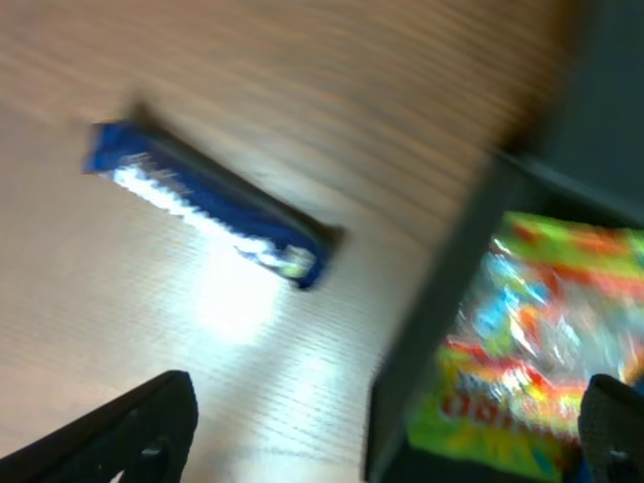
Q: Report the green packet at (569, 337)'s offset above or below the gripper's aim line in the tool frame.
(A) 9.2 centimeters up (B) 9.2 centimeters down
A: B
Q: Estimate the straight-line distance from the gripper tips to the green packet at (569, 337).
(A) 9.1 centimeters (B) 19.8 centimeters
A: B
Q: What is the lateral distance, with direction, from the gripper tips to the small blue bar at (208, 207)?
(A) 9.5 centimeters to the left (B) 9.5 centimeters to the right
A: A
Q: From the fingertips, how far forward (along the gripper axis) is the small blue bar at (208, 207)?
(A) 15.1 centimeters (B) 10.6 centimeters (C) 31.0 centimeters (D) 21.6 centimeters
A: A
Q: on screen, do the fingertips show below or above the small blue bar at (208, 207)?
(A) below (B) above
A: A
